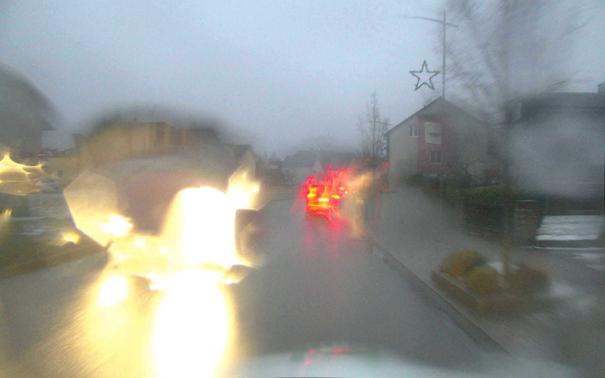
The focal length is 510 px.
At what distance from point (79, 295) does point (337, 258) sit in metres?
5.32

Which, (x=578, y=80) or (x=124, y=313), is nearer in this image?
(x=124, y=313)

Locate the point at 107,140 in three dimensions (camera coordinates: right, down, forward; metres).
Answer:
(-29.19, -6.39, 74.47)

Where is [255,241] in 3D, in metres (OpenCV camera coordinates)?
(-1.37, 1.41, 13.50)

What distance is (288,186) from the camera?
5765 centimetres

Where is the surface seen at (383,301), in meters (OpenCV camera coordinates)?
(1.04, 1.51, 6.96)

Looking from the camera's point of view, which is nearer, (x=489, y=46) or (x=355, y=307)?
(x=355, y=307)

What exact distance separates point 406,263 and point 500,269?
3.55m

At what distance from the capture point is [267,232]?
15775 mm

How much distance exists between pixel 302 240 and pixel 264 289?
6596 millimetres

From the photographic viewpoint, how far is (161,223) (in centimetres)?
1026

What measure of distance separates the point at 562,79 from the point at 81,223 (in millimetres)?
13145

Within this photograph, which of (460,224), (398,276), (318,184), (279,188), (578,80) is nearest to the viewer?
(578,80)

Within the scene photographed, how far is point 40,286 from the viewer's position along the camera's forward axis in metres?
7.56

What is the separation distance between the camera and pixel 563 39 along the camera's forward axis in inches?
281

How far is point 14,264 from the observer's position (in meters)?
8.97

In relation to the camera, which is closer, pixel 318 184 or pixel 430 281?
pixel 430 281

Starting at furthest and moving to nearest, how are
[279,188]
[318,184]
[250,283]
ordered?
[279,188] > [318,184] > [250,283]

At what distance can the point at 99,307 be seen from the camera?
6.19m

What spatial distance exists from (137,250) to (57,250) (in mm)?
1897

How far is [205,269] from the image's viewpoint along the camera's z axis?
10197 millimetres

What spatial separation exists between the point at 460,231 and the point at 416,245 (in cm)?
455

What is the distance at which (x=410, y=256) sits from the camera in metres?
11.1
